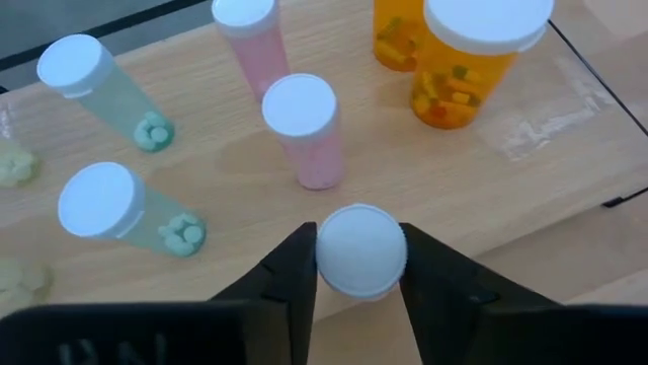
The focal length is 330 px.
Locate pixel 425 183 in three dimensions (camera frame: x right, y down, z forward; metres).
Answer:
(0.051, -0.001, 0.169)

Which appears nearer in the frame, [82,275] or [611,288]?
[82,275]

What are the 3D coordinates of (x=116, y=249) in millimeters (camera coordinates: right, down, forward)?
(-109, 33, 168)

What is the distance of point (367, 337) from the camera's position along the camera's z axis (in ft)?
0.611

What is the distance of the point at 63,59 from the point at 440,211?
180mm

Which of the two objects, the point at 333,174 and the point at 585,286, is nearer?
the point at 333,174

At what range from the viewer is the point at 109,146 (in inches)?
7.48

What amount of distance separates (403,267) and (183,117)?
159 mm

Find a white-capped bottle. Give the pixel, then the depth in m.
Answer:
(361,251), 0.095 m

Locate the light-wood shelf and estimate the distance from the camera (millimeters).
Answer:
[527, 152], 170 millimeters

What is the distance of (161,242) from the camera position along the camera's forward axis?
14.3 cm

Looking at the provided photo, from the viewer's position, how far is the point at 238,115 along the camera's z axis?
191 mm

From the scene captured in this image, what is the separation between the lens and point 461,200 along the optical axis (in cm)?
16.4

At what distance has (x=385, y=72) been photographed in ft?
0.635

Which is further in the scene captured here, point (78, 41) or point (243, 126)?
point (243, 126)

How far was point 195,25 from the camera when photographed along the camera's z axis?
1434mm

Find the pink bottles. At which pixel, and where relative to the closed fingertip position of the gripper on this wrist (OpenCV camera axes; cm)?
[303,129], offset (-1.8, -3.9, 0.5)

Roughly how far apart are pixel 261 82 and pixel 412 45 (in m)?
0.084

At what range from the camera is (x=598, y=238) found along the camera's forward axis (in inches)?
7.72

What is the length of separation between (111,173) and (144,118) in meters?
0.074
